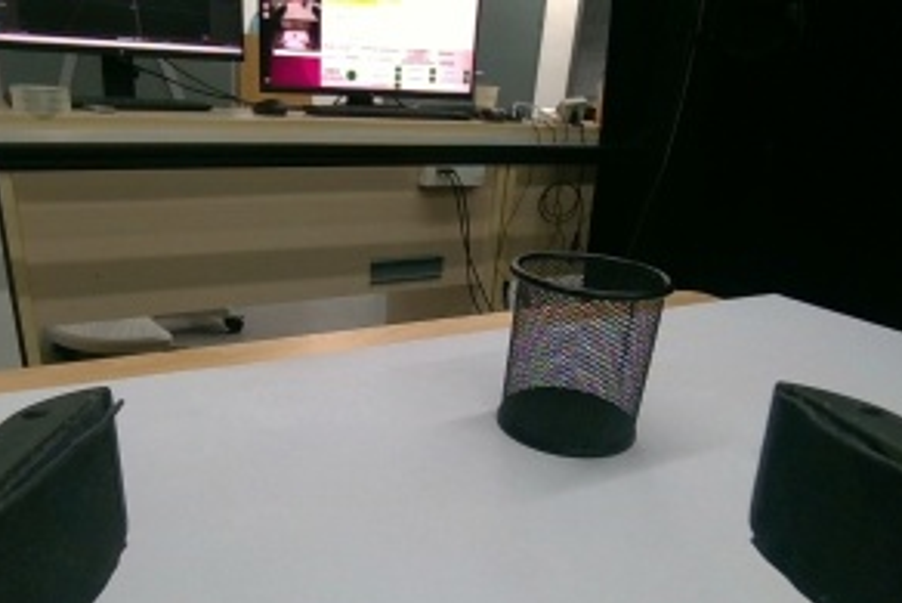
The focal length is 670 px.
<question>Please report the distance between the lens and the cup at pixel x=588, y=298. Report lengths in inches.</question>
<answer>13.5 in.</answer>
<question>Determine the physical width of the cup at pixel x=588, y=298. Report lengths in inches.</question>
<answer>2.9 in.</answer>
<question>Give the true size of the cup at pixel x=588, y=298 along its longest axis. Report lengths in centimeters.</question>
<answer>12.7 cm.</answer>
